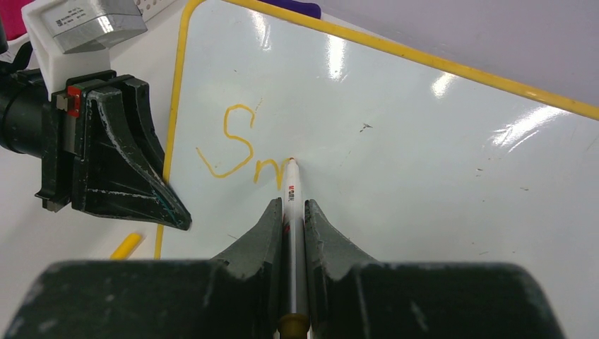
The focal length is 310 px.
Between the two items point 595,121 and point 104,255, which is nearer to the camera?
point 595,121

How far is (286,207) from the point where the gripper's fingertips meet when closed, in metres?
0.005

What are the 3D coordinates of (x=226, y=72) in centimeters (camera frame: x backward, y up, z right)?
(-20.8, 6.7, -4.9)

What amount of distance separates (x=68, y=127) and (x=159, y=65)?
0.294 metres

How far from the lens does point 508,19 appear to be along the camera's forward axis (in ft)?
1.530

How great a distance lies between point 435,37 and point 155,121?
0.484m

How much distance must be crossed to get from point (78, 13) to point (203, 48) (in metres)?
0.075

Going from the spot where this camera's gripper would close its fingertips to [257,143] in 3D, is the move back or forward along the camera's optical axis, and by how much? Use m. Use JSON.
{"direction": "forward", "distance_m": 0.071}

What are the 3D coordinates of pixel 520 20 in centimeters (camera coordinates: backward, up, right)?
(-46.2, 22.9, 34.1)

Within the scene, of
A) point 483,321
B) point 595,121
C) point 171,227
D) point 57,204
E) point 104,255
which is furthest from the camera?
point 104,255

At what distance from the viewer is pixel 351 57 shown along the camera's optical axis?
0.187 metres

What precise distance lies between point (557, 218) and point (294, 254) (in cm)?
18.2

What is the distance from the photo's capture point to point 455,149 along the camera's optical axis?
0.622 feet

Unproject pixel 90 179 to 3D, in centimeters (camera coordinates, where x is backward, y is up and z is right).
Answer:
(-22.7, -0.7, -15.6)

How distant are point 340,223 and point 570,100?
0.153 metres

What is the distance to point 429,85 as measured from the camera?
0.182m

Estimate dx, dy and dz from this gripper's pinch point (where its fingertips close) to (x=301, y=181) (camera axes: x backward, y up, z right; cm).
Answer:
(-7.2, 0.9, 0.5)

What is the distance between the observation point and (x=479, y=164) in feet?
0.620

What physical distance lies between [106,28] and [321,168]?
163mm

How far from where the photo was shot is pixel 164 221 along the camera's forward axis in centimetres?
25.1

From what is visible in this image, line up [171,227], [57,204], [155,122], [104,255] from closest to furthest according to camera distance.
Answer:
[57,204] → [171,227] → [104,255] → [155,122]

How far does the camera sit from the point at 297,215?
137 mm

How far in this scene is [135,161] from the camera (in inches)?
9.00

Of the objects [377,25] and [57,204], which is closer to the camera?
[57,204]

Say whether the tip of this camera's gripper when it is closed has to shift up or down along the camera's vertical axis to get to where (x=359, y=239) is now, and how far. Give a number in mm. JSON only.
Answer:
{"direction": "down", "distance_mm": 34}

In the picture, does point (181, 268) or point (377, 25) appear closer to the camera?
point (181, 268)

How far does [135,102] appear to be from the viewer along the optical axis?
0.780 ft
